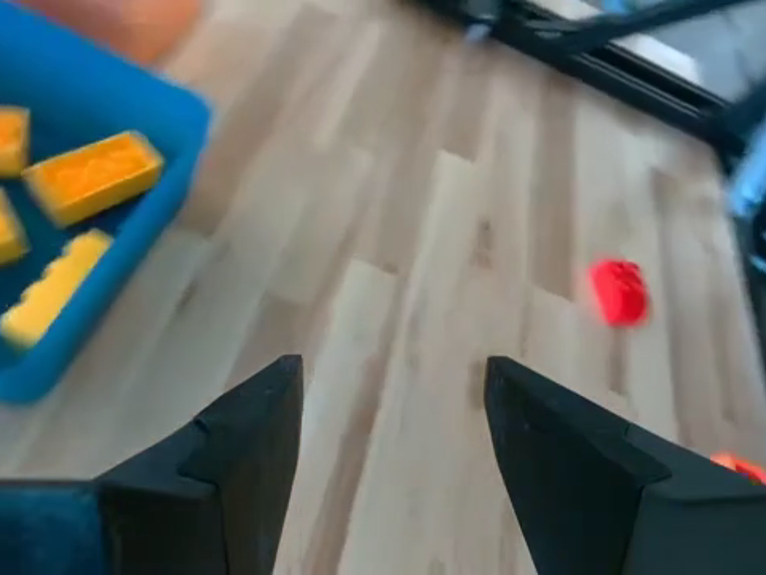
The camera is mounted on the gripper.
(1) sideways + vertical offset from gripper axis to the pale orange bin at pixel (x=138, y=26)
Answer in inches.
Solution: left: 6.2 / up: 4.2
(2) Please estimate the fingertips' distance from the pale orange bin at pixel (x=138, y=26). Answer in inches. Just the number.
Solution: 13.5
